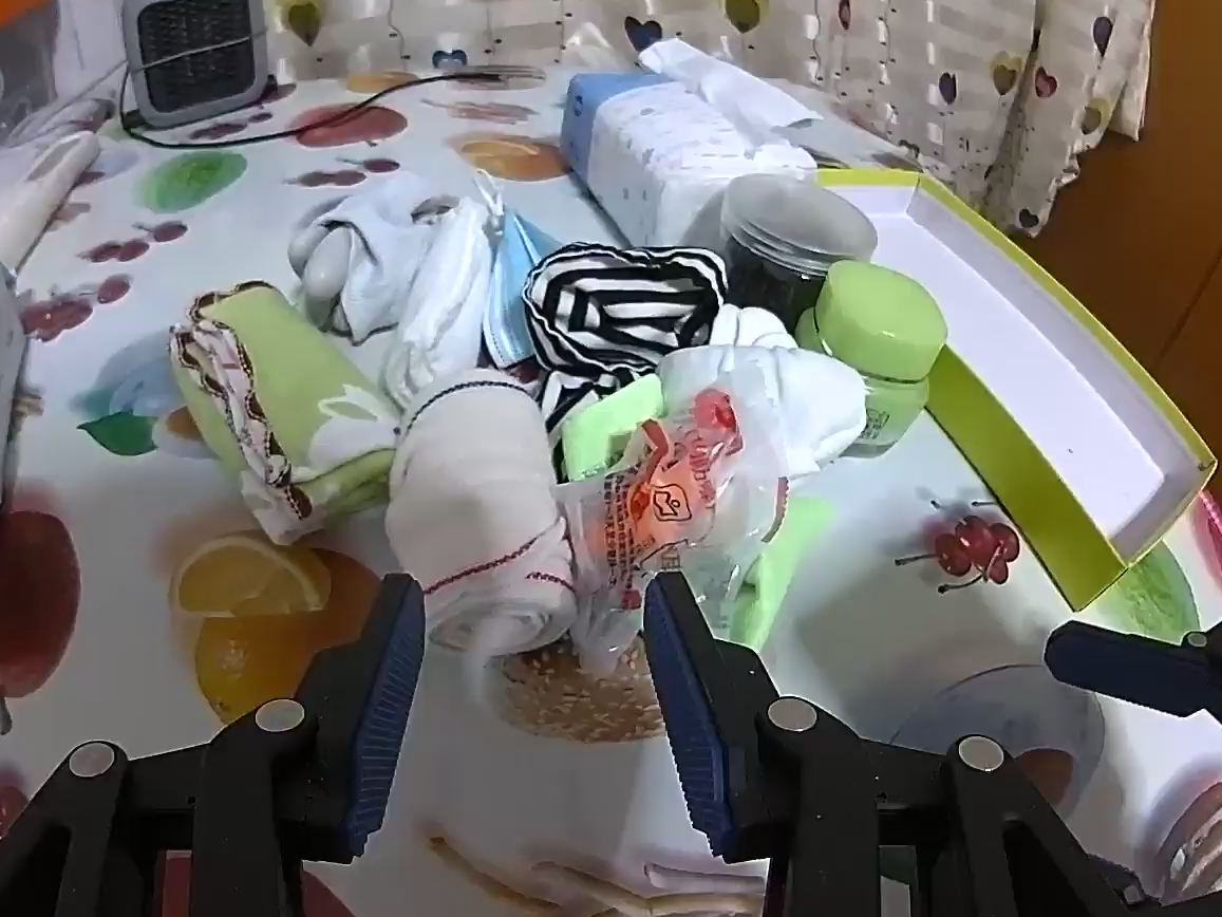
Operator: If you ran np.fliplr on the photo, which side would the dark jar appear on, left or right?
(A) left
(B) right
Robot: A
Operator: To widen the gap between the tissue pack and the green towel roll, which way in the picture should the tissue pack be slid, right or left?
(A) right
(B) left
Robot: A
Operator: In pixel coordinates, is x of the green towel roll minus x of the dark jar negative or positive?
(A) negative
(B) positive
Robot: A
